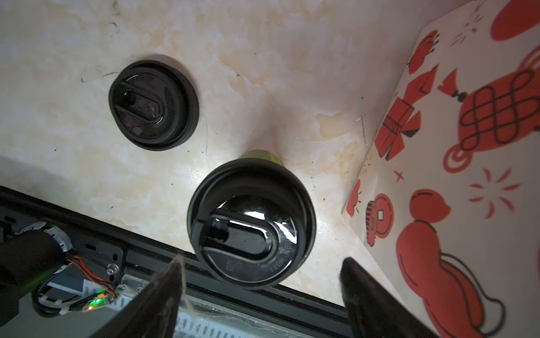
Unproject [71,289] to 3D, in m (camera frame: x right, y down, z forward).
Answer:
(-0.291, 0.186, 0.290)

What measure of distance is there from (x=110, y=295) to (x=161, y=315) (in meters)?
0.28

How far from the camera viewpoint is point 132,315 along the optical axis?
63 millimetres

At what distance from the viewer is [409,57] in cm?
19.6

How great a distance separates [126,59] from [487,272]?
319mm

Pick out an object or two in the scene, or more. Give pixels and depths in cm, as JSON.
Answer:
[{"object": "black lid", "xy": [251, 223], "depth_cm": 11.4}]

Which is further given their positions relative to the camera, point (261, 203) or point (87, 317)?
point (87, 317)

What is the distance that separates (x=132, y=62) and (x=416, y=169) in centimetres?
27.1

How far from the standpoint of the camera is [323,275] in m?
0.27

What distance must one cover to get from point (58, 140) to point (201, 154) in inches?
7.16

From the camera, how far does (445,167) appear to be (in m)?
0.11

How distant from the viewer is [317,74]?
0.21 m

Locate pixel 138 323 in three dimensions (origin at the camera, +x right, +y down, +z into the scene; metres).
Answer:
(-0.041, 0.051, 0.063)

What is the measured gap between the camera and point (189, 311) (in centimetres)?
28.7

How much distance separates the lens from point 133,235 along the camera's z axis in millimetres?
266

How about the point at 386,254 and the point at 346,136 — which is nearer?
the point at 386,254

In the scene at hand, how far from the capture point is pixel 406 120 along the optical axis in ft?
0.52

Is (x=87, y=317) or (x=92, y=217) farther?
(x=87, y=317)
